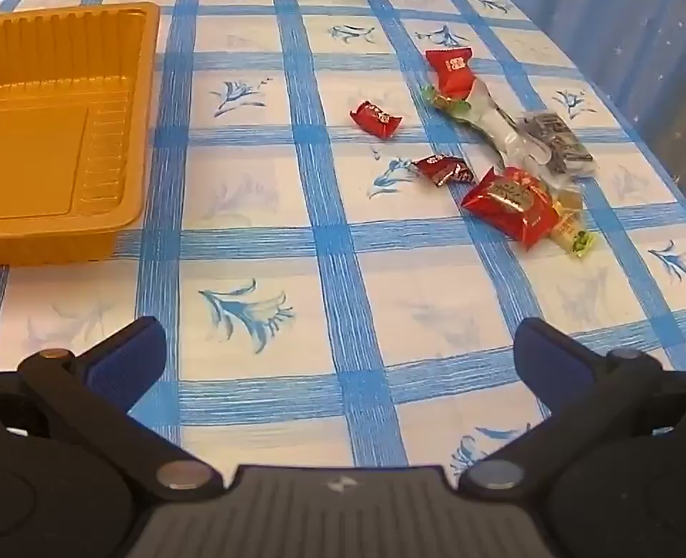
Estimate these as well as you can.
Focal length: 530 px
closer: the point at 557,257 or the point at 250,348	the point at 250,348
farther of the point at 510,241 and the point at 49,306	the point at 510,241
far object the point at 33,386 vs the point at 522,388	the point at 522,388
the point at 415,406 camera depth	304 mm
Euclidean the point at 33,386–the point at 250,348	233 mm
